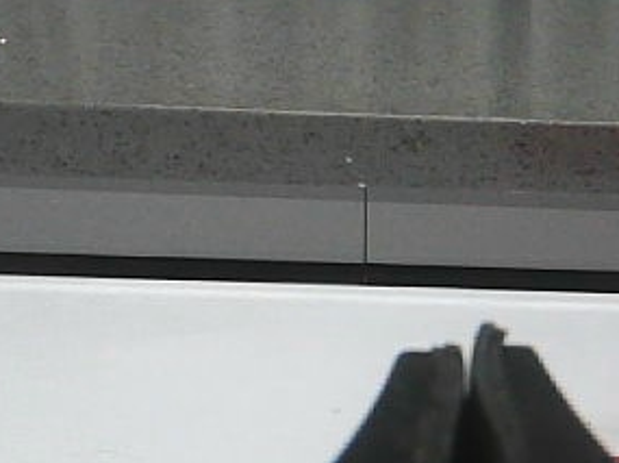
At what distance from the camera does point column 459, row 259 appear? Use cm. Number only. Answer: 57.0
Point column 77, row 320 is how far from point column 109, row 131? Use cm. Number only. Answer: 9.5
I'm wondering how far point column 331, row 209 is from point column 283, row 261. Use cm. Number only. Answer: 4.4
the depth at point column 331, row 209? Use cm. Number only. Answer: 56.5
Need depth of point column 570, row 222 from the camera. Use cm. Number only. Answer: 55.0
